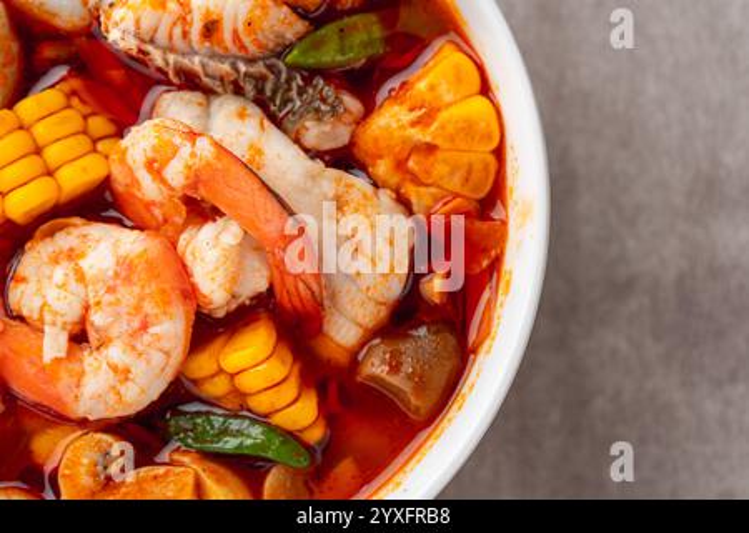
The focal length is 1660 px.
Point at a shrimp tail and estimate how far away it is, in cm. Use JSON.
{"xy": [265, 230], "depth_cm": 32.5}
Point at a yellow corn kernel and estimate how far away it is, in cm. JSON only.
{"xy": [455, 170], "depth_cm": 34.3}
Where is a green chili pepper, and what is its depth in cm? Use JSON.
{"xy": [235, 437], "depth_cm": 34.4}
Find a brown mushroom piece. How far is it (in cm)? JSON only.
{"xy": [413, 368], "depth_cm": 34.6}
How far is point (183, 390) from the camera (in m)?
0.345
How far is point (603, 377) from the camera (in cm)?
39.1
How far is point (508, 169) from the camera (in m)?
0.346
